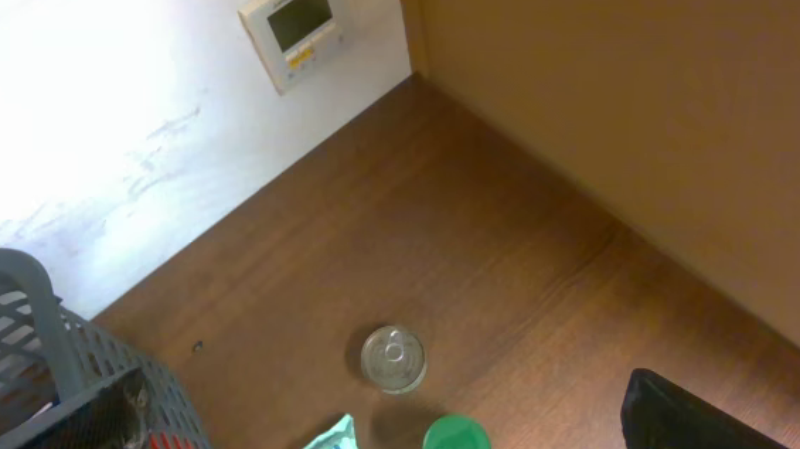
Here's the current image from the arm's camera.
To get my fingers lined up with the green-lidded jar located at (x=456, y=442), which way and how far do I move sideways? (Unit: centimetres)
6.1 centimeters to the right or so.
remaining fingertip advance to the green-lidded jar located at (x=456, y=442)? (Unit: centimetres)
Something like 24.0 centimeters.
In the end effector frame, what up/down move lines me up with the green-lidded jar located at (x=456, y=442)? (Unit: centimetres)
Nudge it 30.0 centimeters down.
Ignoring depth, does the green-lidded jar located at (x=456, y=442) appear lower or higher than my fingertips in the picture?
In the picture, the green-lidded jar located at (x=456, y=442) appears lower than the fingertips.
